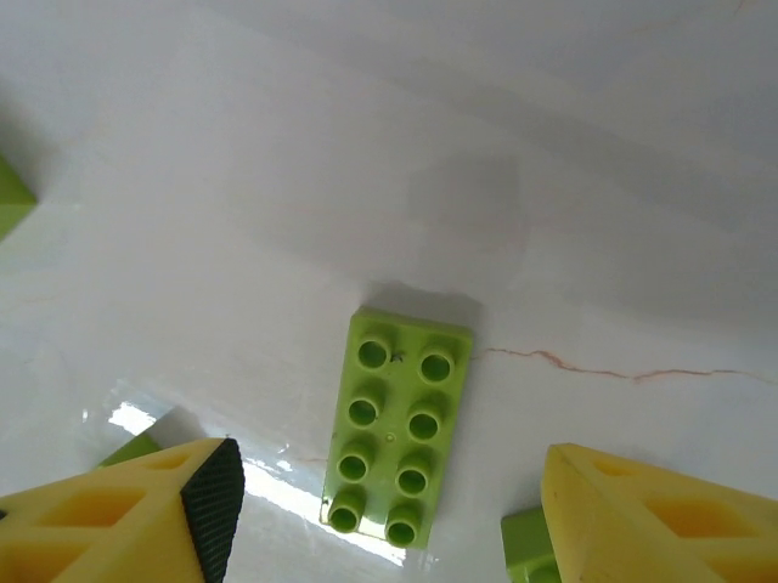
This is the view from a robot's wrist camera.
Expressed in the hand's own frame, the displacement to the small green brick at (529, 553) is 1.4 inches right, 1.7 inches down and 0.4 inches forward.
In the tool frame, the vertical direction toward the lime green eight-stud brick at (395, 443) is down.
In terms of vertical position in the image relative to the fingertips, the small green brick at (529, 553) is further down.
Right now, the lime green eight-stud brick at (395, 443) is 1.5 inches from the gripper tips.
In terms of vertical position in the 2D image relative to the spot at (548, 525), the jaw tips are further up.
